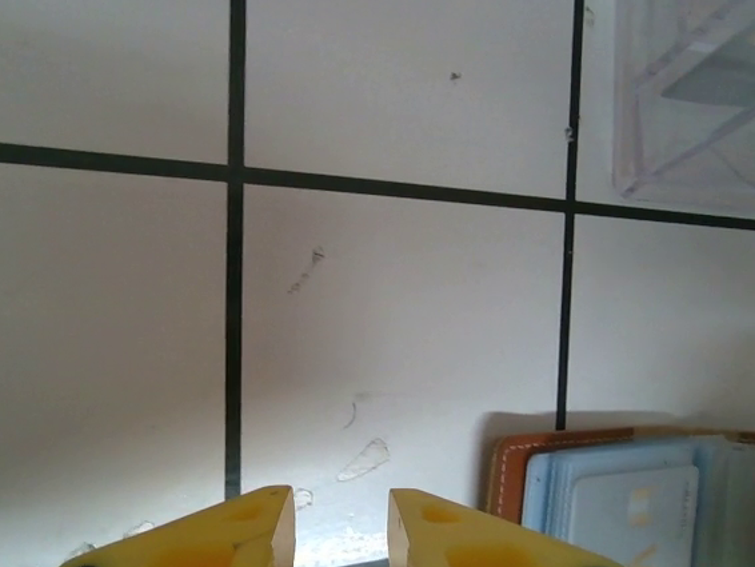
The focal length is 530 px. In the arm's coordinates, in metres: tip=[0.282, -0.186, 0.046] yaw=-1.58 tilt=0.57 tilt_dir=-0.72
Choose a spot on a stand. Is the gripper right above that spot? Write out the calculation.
Stand: pixel (690, 106)
Going straight down, the gripper lands at: (279, 454)
Error right in the image: about 0.137 m
Error up in the image: about 0.101 m
Image right, in the arm's axes = (cos(yaw), sin(yaw)) = (cos(-1.58), sin(-1.58)) = (-0.009, -1.000)
Image up, in the arm's axes = (-sin(yaw), cos(yaw)) = (1.000, -0.009)
Move = error right * image right + error up * image up = 0.137 * (-0.009, -1.000) + 0.101 * (1.000, -0.009) = (0.100, -0.138) m
Target = tip + move = (0.282, -0.186) + (0.100, -0.138) = (0.382, -0.324) m
Length of the move = sqrt(0.100^2 + (-0.138)^2) = 0.170 m
Lined up (within 0.02 m)? 0.170 >= 0.02, so no
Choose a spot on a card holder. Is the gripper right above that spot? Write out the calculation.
Card holder: pixel (516, 464)
Going straight down, the gripper lands at: (279, 454)
Error right in the image: about 0.066 m
Error up in the image: about -0.008 m
Image right, in the arm's axes = (cos(yaw), sin(yaw)) = (cos(-1.58), sin(-1.58)) = (-0.009, -1.000)
Image up, in the arm's axes = (-sin(yaw), cos(yaw)) = (1.000, -0.009)
Move = error right * image right + error up * image up = 0.066 * (-0.009, -1.000) + (-0.008) * (1.000, -0.009) = (-0.009, -0.066) m
Target = tip + move = (0.282, -0.186) + (-0.009, -0.066) = (0.273, -0.252) m
Length of the move = sqrt((-0.009)^2 + (-0.066)^2) = 0.067 m
Lined up (within 0.02 m)? 0.067 >= 0.02, so no
